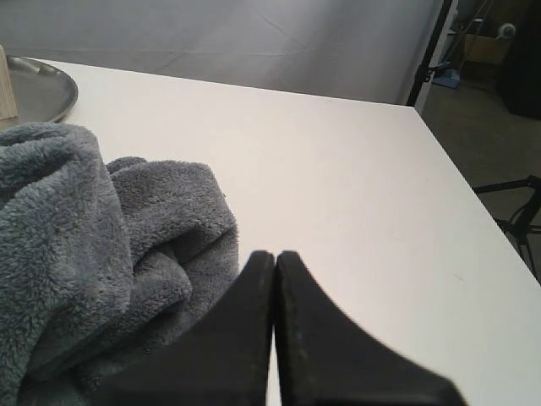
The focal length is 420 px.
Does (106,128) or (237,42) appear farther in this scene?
(237,42)

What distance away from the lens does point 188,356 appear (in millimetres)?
63

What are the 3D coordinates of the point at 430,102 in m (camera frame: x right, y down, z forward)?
(1.058, -0.545, 2.763)

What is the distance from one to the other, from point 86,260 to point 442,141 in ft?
7.733

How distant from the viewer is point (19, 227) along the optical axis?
0.624 feet

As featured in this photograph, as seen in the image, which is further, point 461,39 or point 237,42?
point 461,39

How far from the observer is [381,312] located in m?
0.340

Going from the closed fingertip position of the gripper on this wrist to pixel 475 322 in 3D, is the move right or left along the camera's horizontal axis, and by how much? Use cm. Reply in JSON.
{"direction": "right", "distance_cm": 16.8}

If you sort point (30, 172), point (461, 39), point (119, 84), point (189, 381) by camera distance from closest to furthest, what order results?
point (189, 381) < point (30, 172) < point (119, 84) < point (461, 39)

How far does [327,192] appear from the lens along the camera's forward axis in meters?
0.466

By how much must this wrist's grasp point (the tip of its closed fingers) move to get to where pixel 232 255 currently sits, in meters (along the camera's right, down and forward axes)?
(-0.032, 0.023, 0.217)

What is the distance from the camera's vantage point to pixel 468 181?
200.3 centimetres

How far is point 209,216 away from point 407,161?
13.17 inches

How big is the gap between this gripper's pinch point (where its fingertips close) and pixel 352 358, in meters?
0.058

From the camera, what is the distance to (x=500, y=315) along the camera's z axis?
0.358 meters

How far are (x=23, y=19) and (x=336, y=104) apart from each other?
2.734 feet

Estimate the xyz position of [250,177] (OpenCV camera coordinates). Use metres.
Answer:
(-0.022, -0.009, 0.466)

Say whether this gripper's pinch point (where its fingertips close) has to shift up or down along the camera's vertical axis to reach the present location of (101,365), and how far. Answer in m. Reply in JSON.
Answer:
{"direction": "down", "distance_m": 0.074}

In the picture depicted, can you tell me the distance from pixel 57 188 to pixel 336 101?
538 millimetres

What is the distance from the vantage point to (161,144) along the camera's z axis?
494 millimetres

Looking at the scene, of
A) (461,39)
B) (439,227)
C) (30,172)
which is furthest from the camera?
(461,39)

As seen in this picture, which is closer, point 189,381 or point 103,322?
point 189,381

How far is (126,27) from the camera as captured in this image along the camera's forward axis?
104.5 cm

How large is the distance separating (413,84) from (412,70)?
0.121 feet

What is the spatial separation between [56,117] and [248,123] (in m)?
0.234

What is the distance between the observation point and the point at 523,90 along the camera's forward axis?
2.812 metres

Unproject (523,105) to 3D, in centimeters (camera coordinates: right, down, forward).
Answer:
(170.6, -54.0, 283.1)
